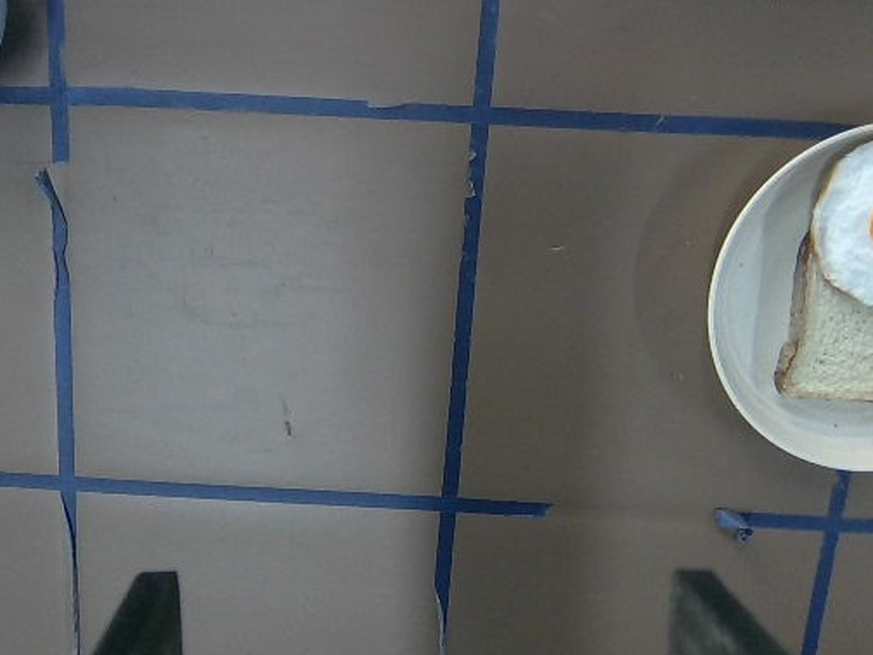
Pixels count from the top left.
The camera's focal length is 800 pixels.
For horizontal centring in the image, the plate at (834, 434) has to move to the left.
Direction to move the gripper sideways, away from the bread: left.
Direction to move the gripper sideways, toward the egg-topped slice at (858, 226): right.
